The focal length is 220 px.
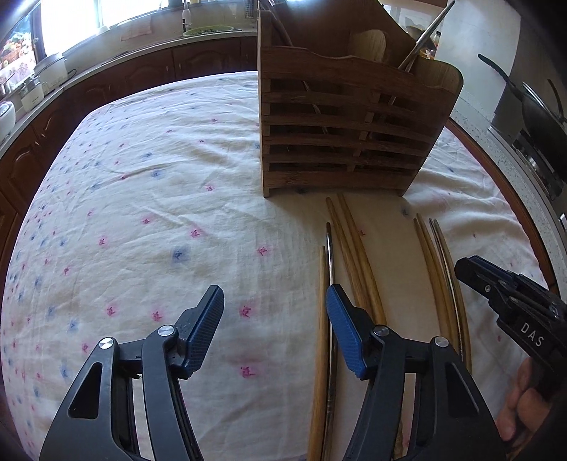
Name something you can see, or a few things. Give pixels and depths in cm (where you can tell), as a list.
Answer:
- slatted wooden utensil holder (347, 135): 13.3 cm
- flowered tablecloth (152, 213): 16.3 cm
- wok (539, 106)

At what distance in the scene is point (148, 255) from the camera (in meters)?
0.14

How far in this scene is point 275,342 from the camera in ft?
0.38

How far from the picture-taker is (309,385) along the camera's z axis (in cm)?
10.2

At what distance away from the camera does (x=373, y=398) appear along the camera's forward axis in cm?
4.5

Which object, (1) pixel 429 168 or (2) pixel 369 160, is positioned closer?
(2) pixel 369 160

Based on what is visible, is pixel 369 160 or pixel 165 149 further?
pixel 165 149

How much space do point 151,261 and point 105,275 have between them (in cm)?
4.4

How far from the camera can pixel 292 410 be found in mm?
93

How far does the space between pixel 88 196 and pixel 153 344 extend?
0.20 meters

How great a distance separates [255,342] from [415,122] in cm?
18.5

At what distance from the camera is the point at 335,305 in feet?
0.33

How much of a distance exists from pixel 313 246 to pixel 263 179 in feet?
0.21

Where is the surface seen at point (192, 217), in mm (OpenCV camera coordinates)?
(-62, -12, 162)

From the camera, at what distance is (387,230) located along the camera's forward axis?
165 mm

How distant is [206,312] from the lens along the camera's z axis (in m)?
0.09

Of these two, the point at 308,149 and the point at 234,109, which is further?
the point at 234,109

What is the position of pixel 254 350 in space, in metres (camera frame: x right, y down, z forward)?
(-0.011, 0.068, 0.113)
